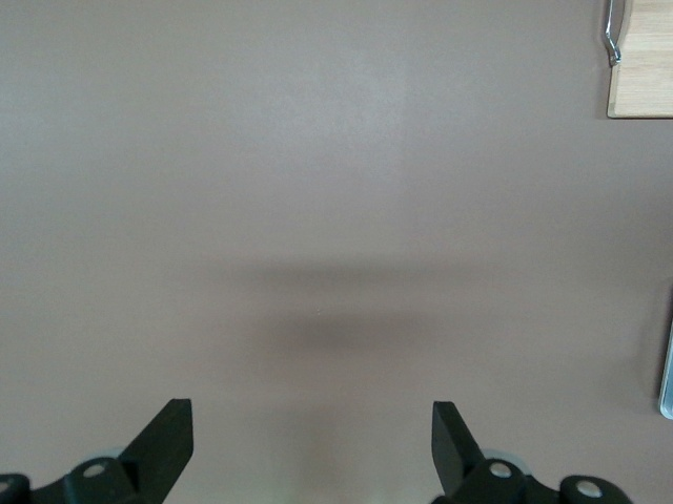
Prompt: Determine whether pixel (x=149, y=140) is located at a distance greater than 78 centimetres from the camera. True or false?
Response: False

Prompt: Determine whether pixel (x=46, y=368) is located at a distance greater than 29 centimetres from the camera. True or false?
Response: True

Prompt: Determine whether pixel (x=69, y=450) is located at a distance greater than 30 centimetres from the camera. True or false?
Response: True

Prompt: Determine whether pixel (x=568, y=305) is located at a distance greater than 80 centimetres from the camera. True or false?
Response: False

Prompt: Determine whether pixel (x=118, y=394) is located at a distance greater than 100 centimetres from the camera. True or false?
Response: False

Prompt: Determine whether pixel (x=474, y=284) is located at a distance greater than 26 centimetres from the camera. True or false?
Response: True

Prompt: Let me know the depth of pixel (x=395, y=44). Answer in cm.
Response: 50.0

